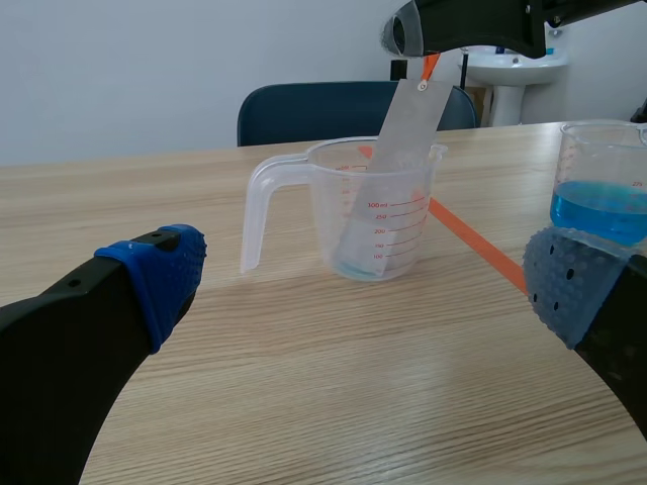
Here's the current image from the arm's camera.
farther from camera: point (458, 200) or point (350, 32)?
Point (350, 32), it's more distant.
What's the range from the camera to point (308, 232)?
It's 0.360 metres away.
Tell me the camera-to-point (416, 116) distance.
0.292 metres from the camera.
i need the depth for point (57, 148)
0.967 metres, roughly.
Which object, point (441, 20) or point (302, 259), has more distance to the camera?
It would be point (302, 259).
